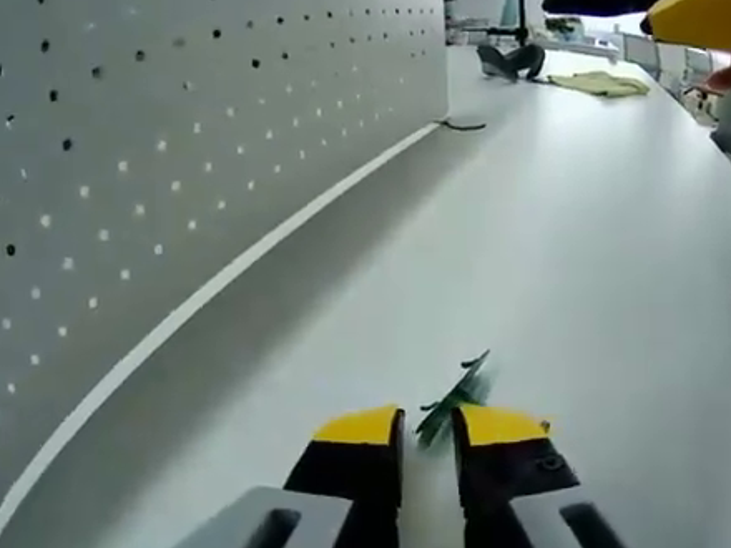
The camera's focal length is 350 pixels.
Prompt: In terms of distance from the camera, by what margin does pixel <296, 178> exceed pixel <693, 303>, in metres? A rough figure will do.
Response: Pixel <296, 178> sits 0.12 m further back.

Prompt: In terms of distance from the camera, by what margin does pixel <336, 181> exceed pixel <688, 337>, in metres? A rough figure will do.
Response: Pixel <336, 181> sits 0.17 m further back.

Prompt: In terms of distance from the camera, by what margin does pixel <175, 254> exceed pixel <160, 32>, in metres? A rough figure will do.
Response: Pixel <175, 254> sits 0.06 m further back.

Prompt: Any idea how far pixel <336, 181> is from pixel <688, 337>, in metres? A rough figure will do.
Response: Around 0.28 m.

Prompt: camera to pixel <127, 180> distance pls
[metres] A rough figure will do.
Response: Roughly 0.15 m.

